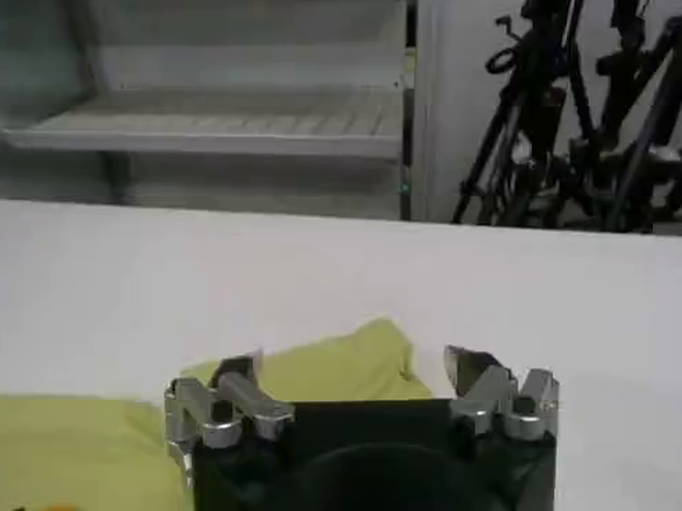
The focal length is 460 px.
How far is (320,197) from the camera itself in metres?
1.347

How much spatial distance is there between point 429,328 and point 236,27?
1.128 meters

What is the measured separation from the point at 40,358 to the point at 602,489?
13.97 inches

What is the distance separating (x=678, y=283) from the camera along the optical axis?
35.2 centimetres

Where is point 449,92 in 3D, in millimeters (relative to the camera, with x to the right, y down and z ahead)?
(299, -448, 1268)

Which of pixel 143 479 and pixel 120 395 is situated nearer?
pixel 143 479

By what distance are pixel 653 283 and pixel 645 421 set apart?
0.480 feet

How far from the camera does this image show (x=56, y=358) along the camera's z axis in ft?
1.048

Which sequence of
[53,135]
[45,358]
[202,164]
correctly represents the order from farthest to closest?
[202,164] → [53,135] → [45,358]

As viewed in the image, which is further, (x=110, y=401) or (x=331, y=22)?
(x=331, y=22)

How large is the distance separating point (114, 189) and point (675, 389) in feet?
4.942

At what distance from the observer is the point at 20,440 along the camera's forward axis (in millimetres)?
263

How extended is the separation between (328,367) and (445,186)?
3.823 ft

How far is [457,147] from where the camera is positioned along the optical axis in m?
1.331

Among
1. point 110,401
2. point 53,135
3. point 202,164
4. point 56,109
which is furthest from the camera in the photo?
point 202,164

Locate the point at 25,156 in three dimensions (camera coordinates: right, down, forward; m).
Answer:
(-0.771, -0.242, 1.130)

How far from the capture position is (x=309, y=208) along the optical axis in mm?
1371

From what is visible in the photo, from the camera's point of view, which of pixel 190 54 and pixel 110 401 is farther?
pixel 190 54

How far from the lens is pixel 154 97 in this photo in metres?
1.246

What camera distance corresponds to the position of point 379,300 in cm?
35.5

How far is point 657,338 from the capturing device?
0.305 m

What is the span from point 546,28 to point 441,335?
77.1cm

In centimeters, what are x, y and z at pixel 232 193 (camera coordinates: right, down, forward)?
(-32.9, -18.7, 140.9)
